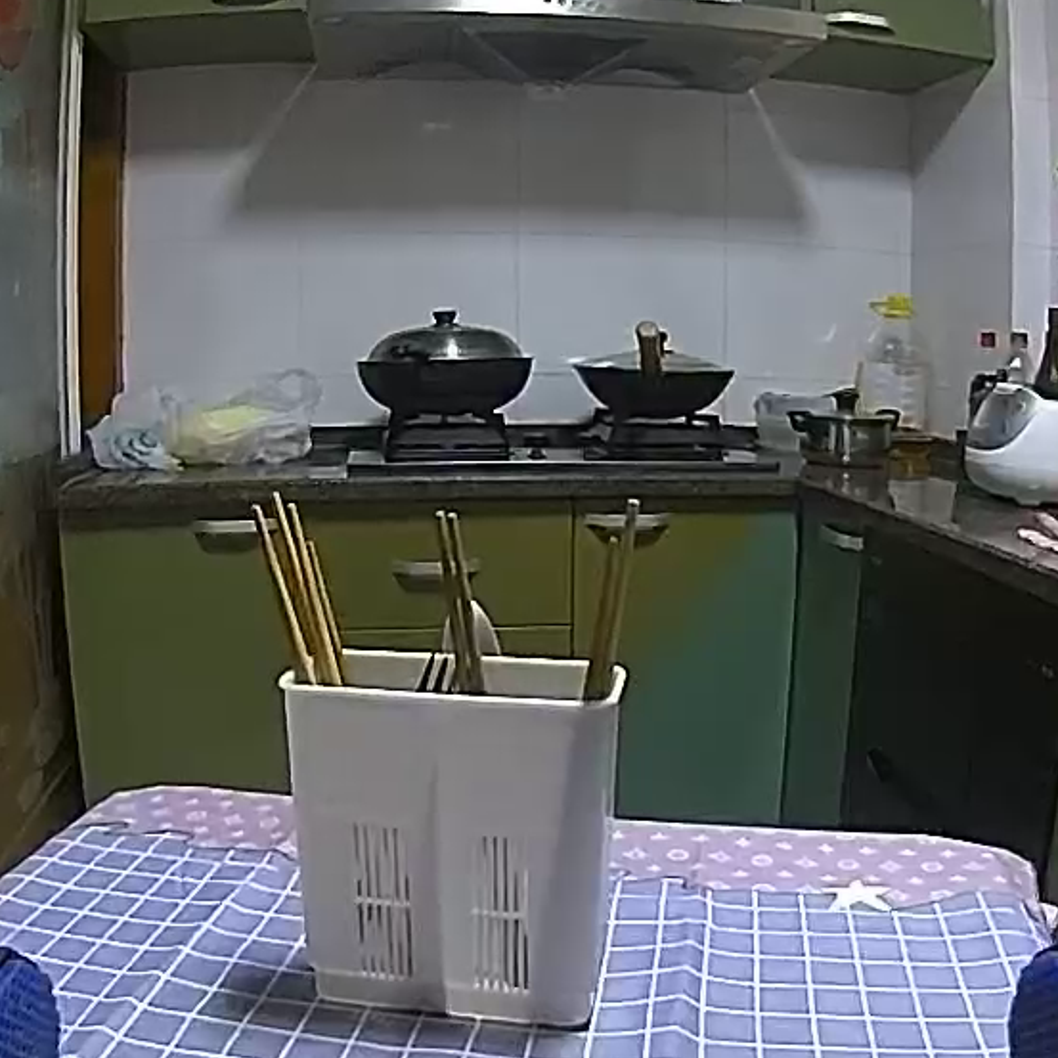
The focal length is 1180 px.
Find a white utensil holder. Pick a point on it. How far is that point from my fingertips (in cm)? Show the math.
Where the fingertips would meet: pixel (528, 964), depth ≈ 12.9 cm
White utensil holder: pixel (450, 821), depth ≈ 49.7 cm
Forward = object depth - fingertip depth = 49.7 - 12.9 = 36.8 cm
Right of the fingertips ≈ -3.0 cm
Down from the fingertips ≈ 4.1 cm
Total distance = √(forward² + right² + down²) = √(36.8² + (-3.0)² + 4.1²) = 37.1 cm
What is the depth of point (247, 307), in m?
2.33
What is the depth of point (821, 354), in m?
2.50
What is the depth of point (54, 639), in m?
1.94
